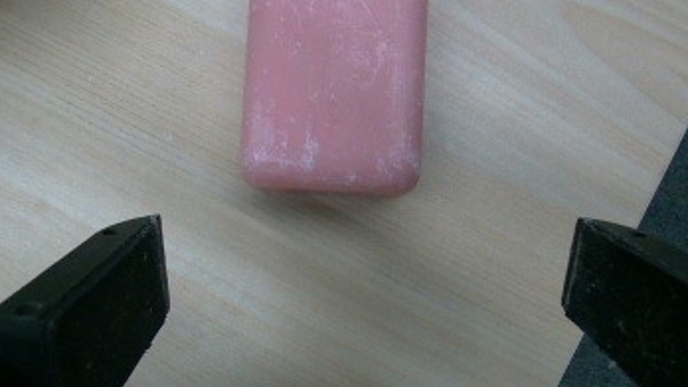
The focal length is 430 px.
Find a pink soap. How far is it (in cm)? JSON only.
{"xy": [335, 77], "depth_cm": 11.9}
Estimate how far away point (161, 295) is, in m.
0.091
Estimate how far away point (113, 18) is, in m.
0.152
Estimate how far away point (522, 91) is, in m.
0.151
